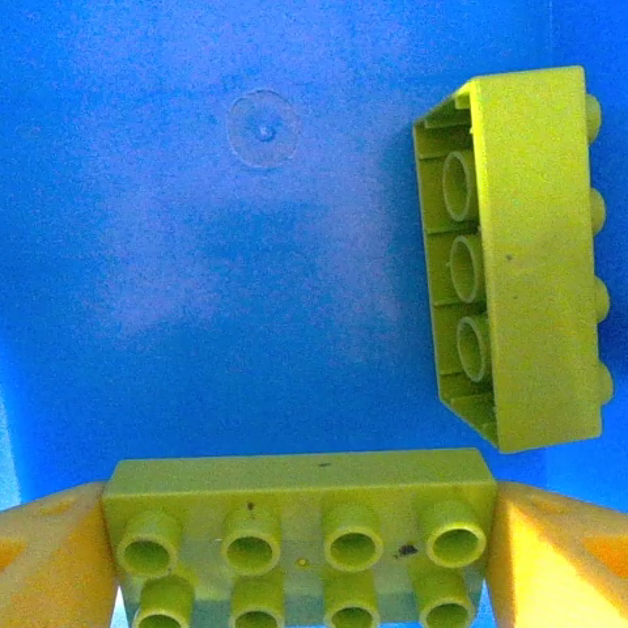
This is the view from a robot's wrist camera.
The end effector points straight at the blue bin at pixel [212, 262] after shifting 1.9 cm left and 3.4 cm up.
Pointing the TCP at the lime-green brick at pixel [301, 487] means moving it in the image up.
The blue bin lies ahead of the gripper tips, along the gripper axis, by 3.8 cm.
